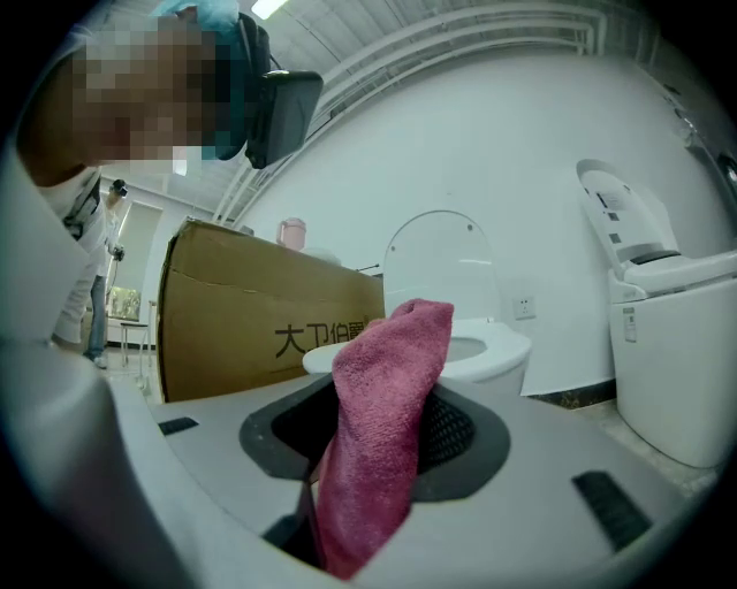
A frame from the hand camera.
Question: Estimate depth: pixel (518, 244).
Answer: Approximately 25.2 in

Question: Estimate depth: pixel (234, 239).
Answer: Approximately 12.1 in

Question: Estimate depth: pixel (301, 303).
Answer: Approximately 17.3 in

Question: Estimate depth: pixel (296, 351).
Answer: Approximately 15.8 in

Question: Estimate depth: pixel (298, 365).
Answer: Approximately 15.6 in

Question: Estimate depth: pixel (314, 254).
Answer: Approximately 20.1 in

